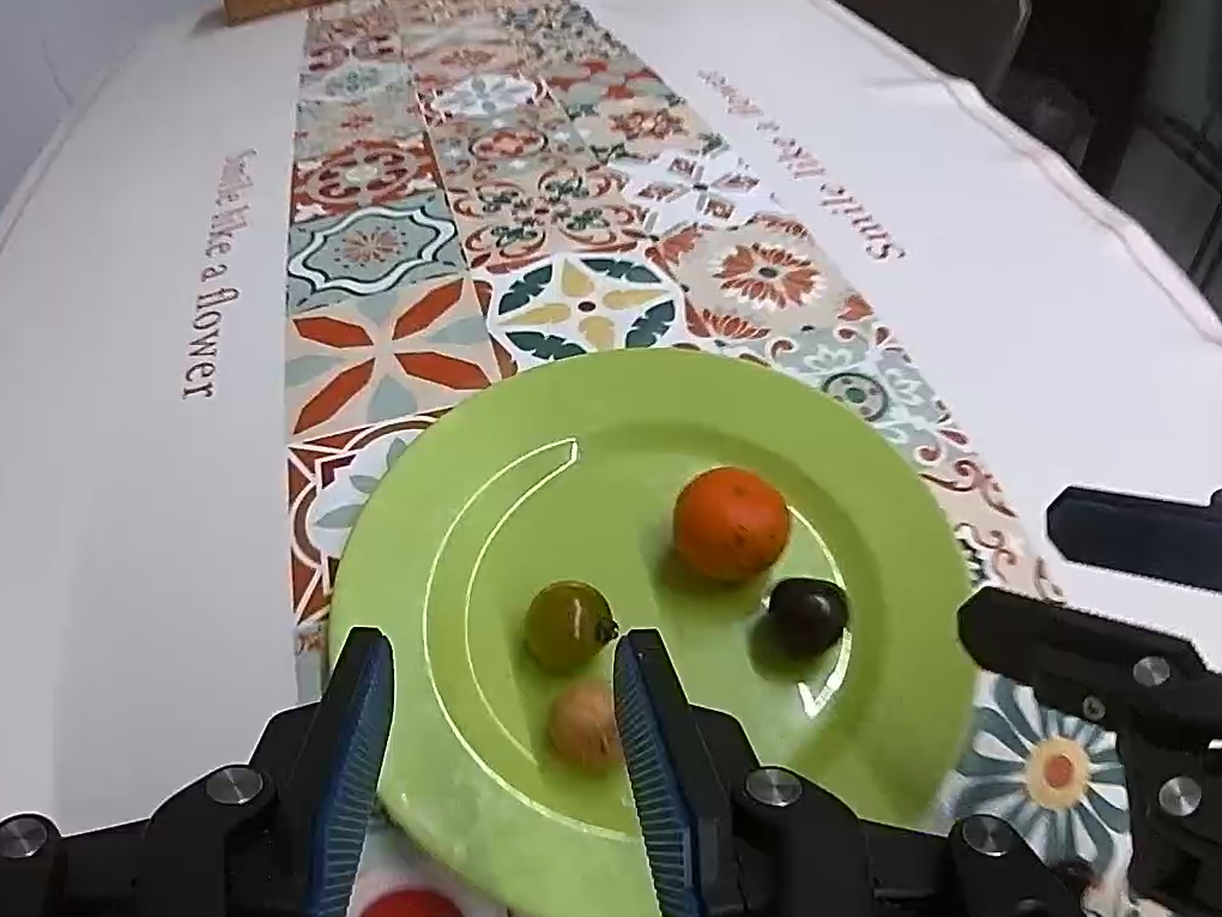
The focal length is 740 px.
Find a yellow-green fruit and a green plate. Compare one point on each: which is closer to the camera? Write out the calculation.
Yellow-green fruit: at (568, 619), depth ~ 22.0 cm
Green plate: at (555, 472), depth ~ 27.8 cm
Compare the depths: 22.0 < 27.8
Closer to the camera: yellow-green fruit
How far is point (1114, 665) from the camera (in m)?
0.086
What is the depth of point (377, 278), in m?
0.381
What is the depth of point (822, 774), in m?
0.194
